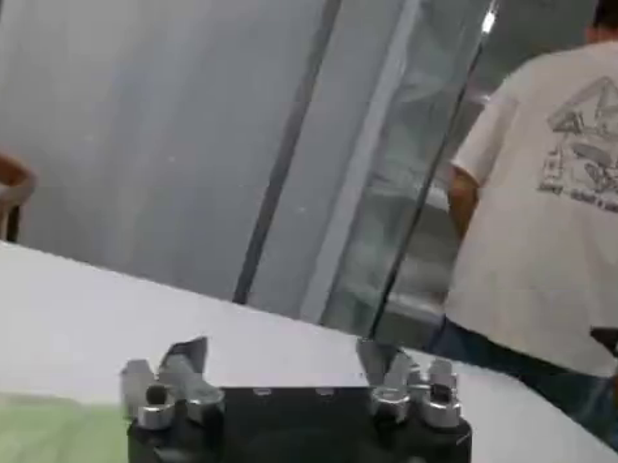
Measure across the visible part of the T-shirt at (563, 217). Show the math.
Physical span ≈ 66.1 cm
Endpoints: (556, 363), (573, 51)
Span in the image = √((573 - 556)² + (363 - 51)²) = 312 px
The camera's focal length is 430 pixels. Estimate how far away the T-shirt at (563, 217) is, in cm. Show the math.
Distance = focal length × physical span / span in the image = 430 × 66.1 / 312 = 91.1 cm
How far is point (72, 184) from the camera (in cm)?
181.6
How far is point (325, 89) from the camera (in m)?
1.89
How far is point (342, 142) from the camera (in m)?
1.94
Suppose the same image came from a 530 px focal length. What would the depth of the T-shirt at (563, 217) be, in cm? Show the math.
Distance = focal length × physical span / span in the image = 530 × 66.1 / 312 = 112.3 cm
